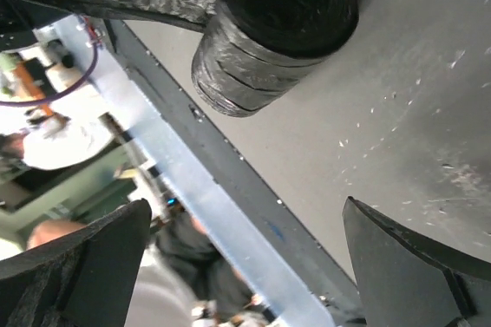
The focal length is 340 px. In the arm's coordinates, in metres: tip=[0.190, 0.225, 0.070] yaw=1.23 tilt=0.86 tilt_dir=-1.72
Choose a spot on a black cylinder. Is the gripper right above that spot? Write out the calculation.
Black cylinder: at (286, 5)
Spot straight below the gripper: (341, 130)
Error right in the image ≈ -0.023 m
Error up in the image ≈ 0.069 m
Image right, in the arm's axes = (cos(yaw), sin(yaw)) = (cos(1.23), sin(1.23)) = (0.334, 0.942)
Image up, in the arm's axes = (-sin(yaw), cos(yaw)) = (-0.942, 0.334)
Move = error right × image right + error up × image up = -0.023 × (0.334, 0.942) + 0.069 × (-0.942, 0.334) = (-0.073, 0.001) m
Target = tip + move = (0.190, 0.225) + (-0.073, 0.001) = (0.117, 0.226) m
Distance to move = √((-0.073)² + 0.001²) = 0.073 m
Lined up (within 0.02 m)? 0.073 ≥ 0.02, so no
